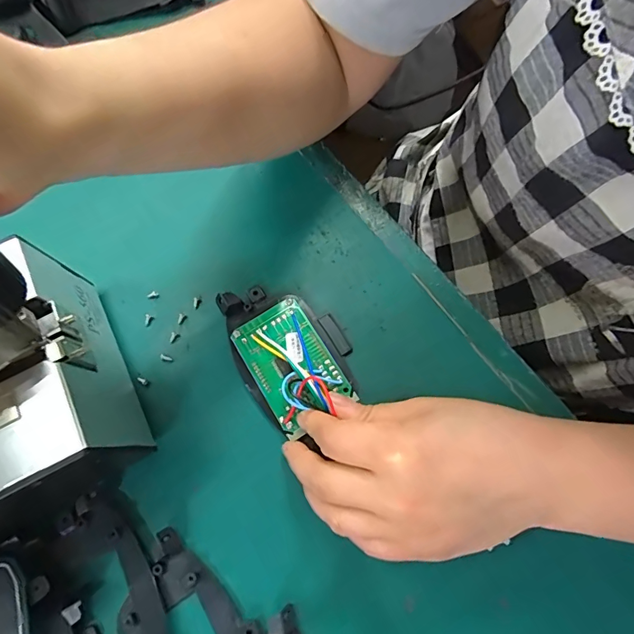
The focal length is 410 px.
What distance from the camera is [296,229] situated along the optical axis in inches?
11.80

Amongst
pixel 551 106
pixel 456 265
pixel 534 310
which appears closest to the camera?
pixel 551 106

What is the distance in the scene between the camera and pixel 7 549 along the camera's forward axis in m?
0.23

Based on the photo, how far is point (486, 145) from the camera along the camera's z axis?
296 millimetres

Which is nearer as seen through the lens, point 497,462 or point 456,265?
point 497,462

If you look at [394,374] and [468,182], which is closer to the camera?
[394,374]

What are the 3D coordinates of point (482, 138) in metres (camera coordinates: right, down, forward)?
(0.122, -0.132, 0.305)

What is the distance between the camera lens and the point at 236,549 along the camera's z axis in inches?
9.49

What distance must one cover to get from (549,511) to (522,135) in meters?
0.21

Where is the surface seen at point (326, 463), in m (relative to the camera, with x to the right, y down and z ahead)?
(0.005, 0.075, 0.214)

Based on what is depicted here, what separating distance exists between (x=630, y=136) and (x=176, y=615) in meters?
0.33

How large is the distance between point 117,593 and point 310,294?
21.1 centimetres

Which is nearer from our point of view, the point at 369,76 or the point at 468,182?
the point at 369,76

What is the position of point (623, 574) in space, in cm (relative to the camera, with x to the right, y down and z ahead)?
(18.3, 15.3, 24.7)

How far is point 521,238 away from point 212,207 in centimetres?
22.8

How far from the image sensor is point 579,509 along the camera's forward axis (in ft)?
0.65

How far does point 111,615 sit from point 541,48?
0.39m

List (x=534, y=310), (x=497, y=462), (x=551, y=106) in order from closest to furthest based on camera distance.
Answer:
(x=497, y=462) < (x=551, y=106) < (x=534, y=310)

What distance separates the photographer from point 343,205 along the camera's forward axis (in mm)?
306

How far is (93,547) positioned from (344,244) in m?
0.25

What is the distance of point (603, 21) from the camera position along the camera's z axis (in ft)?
0.59

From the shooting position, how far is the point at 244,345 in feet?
0.89

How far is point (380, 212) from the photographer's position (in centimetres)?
30.2
